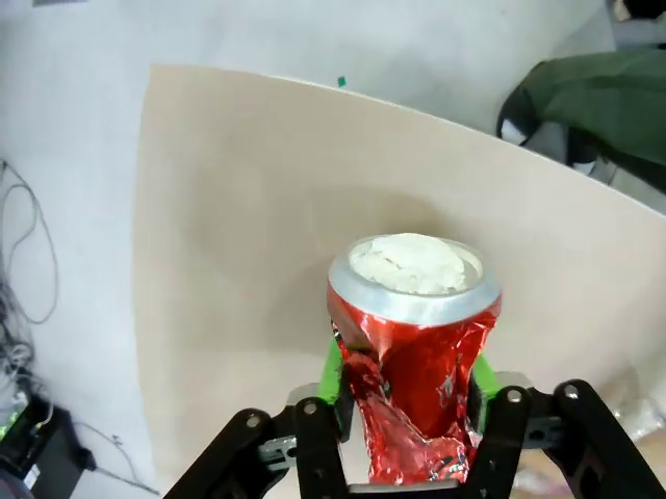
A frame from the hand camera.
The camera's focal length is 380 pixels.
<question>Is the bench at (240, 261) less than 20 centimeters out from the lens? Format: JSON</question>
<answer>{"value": true}</answer>
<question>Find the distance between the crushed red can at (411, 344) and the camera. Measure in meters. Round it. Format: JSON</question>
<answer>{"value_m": 0.11}</answer>
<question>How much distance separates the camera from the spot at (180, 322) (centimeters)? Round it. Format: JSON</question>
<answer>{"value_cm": 17}</answer>
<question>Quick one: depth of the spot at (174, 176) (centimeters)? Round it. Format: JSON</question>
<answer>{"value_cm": 14}</answer>
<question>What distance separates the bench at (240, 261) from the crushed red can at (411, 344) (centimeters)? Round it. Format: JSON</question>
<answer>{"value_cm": 8}</answer>
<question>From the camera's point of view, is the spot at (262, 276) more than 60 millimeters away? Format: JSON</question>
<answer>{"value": true}</answer>
